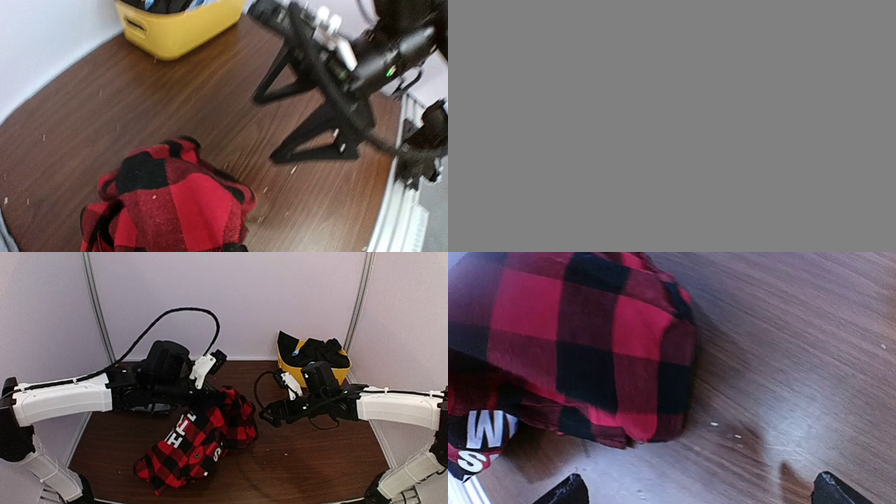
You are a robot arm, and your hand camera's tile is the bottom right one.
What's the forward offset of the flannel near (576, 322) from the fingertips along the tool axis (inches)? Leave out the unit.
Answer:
2.9
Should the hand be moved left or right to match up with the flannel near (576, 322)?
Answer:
left
